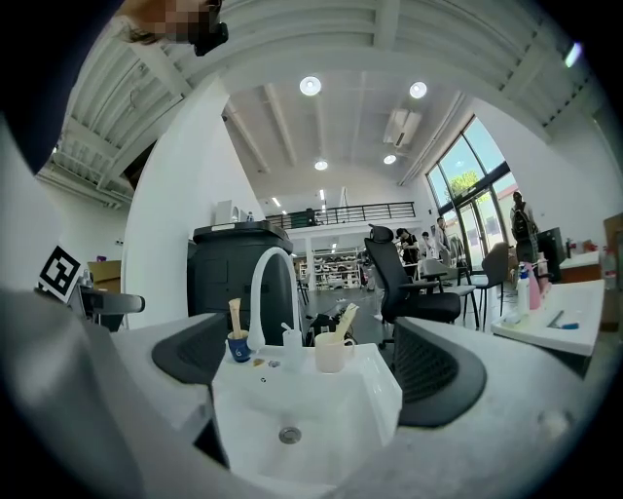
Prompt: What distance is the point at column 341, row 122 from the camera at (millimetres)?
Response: Approximately 4102 mm.

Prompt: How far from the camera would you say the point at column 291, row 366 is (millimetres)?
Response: Approximately 361 mm.

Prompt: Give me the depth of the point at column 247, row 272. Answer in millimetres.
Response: Approximately 665 mm.

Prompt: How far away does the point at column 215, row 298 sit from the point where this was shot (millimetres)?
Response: Approximately 635 mm.

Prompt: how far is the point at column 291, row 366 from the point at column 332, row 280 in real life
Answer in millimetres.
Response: Approximately 5418 mm.

